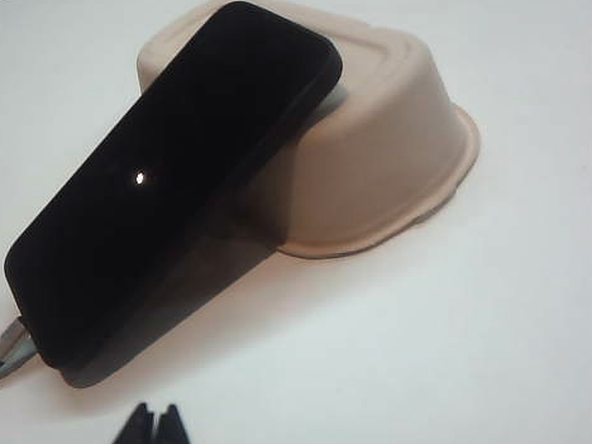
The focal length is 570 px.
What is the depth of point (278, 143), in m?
0.22
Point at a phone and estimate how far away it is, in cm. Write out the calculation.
Pixel: (87, 266)
Opposite edges: (32, 335), (300, 25)
Span in pixels = √((300 − 32)² + (335 − 25)²) = 410 px
Actual span ≈ 16.5 cm
Distance = focal length × actual span / span in pixels = 570 × 16.5 / 410 = 22.9 cm
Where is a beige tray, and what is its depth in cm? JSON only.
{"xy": [386, 149], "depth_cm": 22.6}
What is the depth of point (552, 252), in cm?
20.9
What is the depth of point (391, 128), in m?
0.22
